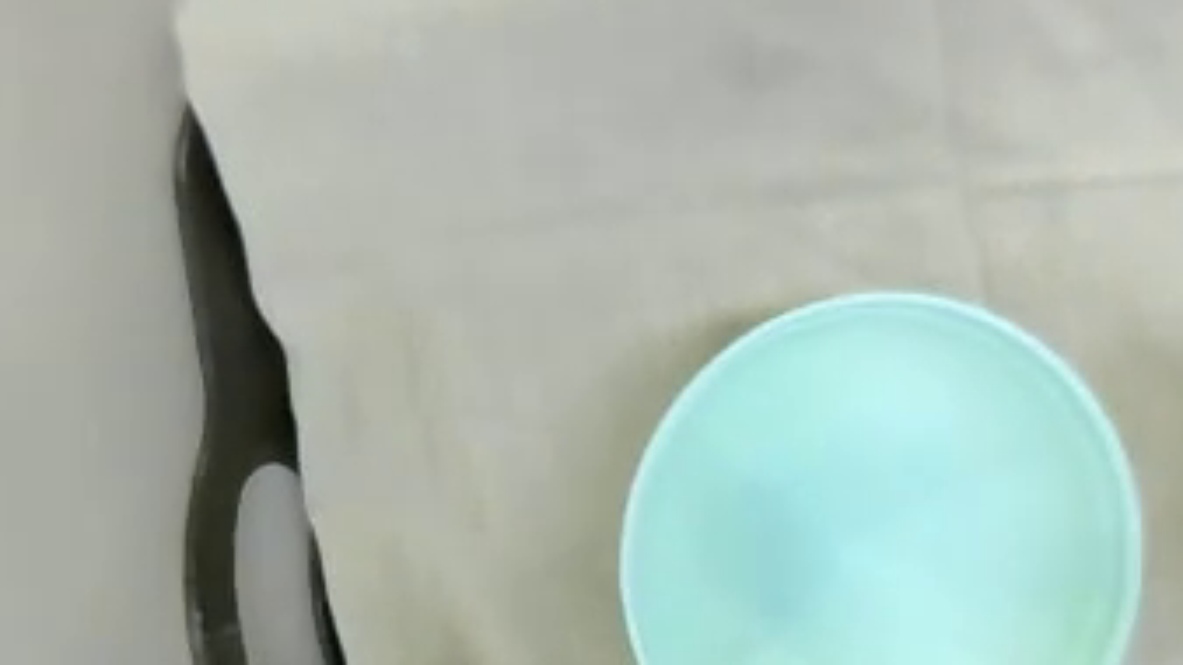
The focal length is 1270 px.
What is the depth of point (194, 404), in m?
0.321
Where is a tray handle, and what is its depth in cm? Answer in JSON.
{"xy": [260, 649], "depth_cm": 31.8}
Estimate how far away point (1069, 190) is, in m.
0.303
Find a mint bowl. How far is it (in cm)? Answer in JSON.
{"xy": [880, 558], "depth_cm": 29.9}
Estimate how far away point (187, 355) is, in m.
0.320
